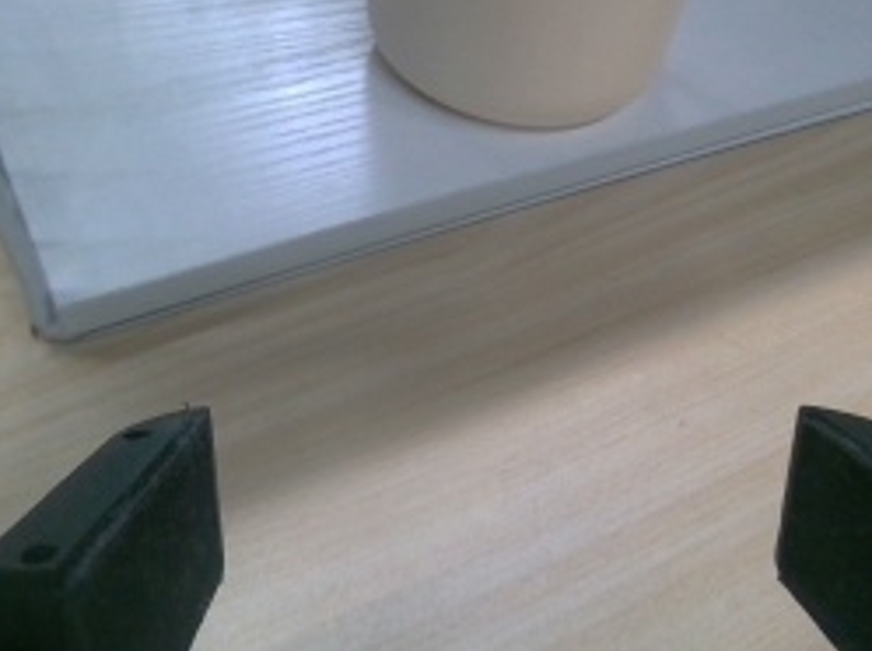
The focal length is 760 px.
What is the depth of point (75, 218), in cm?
16.7
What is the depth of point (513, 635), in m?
0.142
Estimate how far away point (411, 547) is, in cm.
15.0
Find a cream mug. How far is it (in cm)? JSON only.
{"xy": [534, 54], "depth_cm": 18.2}
